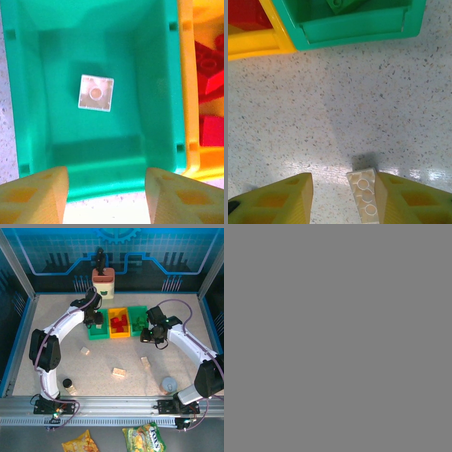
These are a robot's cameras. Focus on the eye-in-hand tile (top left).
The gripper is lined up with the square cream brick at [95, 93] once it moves 0.4 inches left and 0.1 inches up.
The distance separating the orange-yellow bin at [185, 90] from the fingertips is 3.4 inches.
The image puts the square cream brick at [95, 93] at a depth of 7.2 inches.
